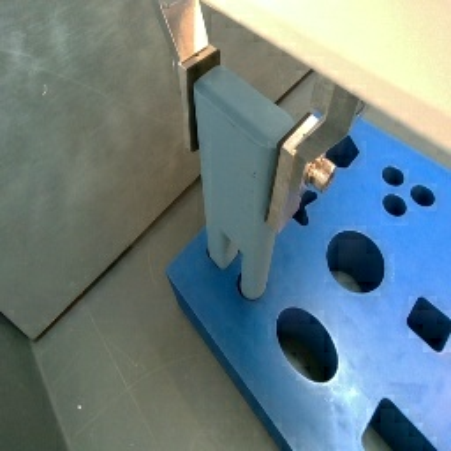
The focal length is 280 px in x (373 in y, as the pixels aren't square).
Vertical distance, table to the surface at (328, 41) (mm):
207
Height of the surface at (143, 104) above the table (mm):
71
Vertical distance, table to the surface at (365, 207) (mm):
49
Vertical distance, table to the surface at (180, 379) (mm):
0
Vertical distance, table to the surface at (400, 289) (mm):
49
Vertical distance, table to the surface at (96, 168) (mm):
59
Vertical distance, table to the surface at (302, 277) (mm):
49
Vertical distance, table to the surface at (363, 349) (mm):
49
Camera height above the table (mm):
244
